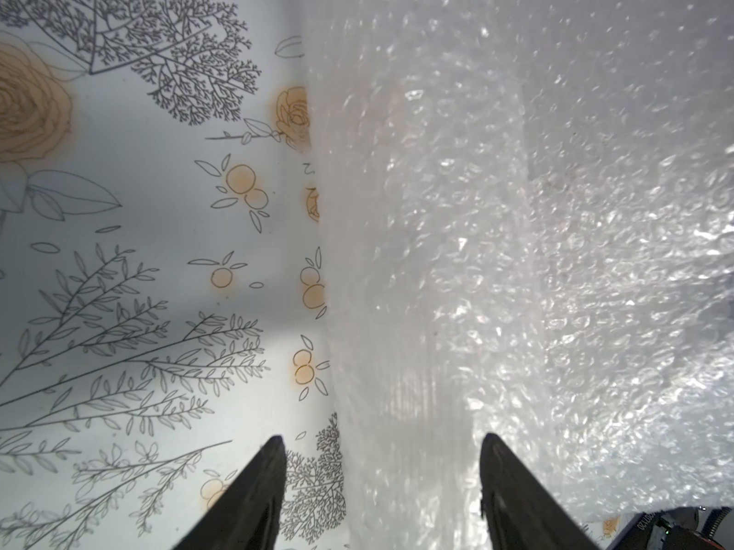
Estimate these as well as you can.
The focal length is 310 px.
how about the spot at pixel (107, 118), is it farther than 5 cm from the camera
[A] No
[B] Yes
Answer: [B]
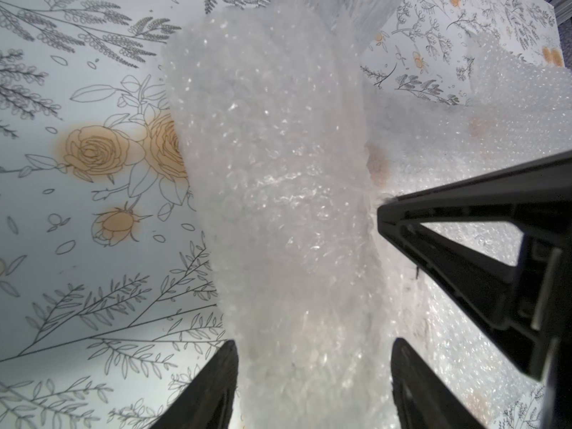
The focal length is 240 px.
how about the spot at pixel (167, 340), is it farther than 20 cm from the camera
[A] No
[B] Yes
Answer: [A]
